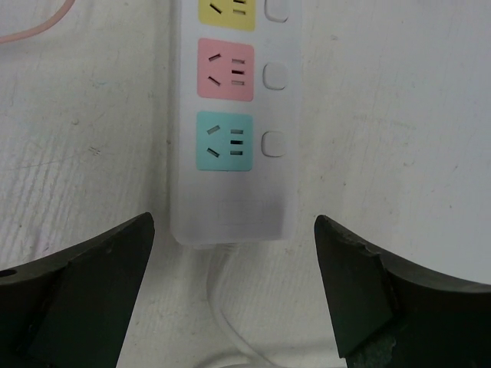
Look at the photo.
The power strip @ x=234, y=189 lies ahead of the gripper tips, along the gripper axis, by 31 mm.
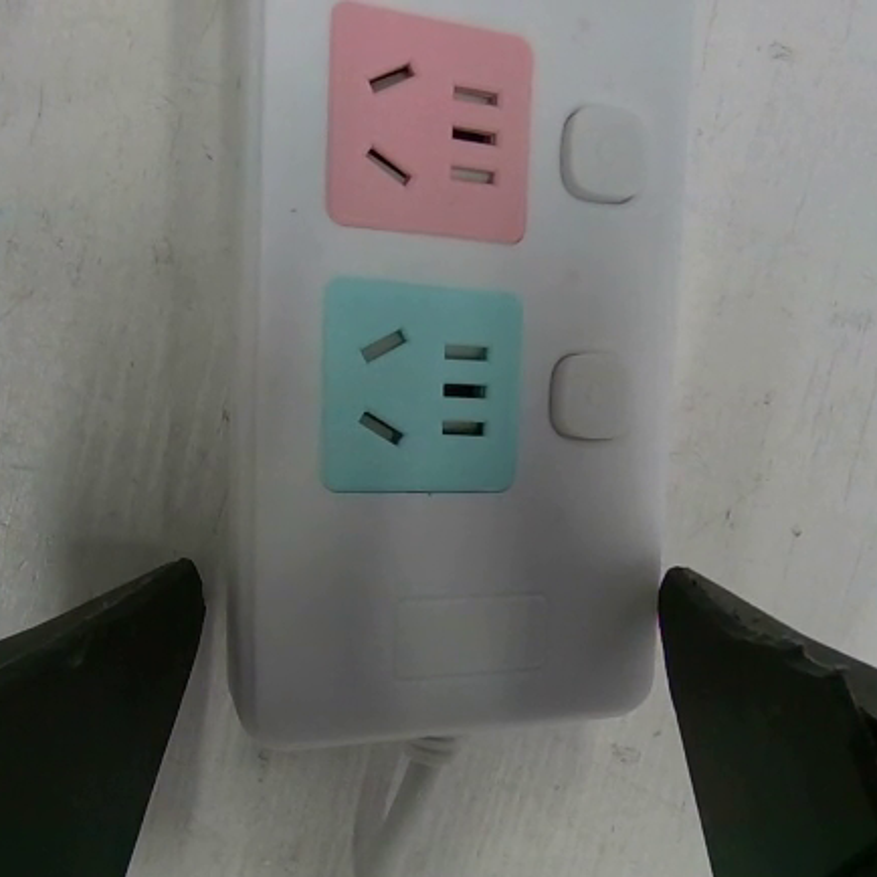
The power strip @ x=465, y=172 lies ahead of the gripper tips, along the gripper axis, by 39 mm.
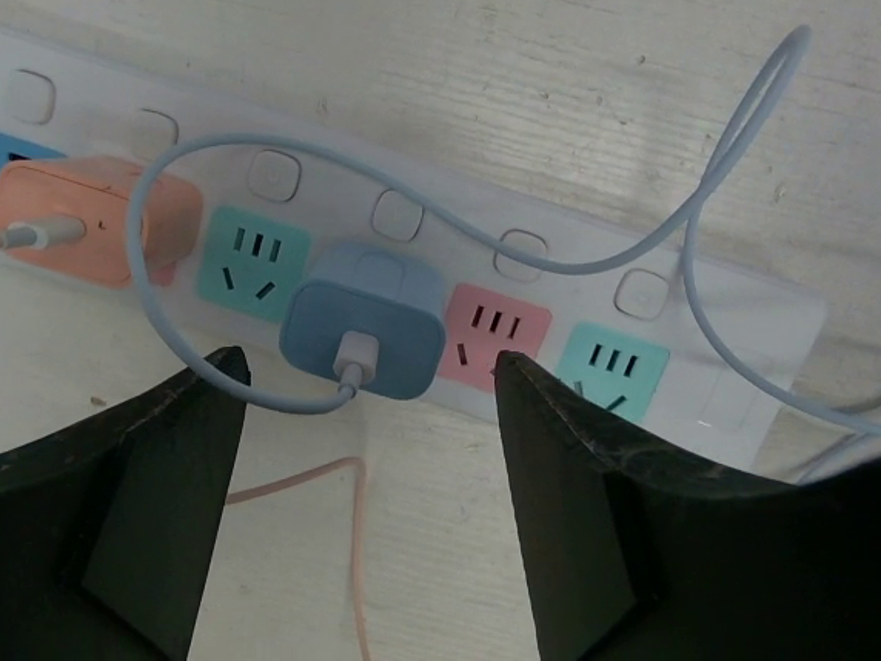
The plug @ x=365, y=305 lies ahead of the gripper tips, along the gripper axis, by 14 mm.
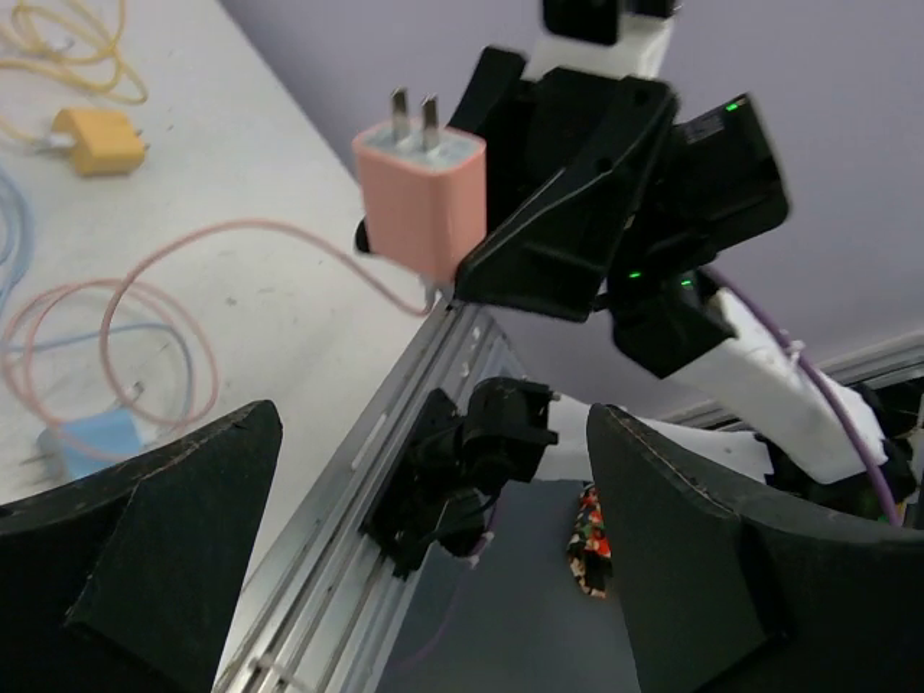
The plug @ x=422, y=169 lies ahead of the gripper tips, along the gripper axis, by 67 mm.
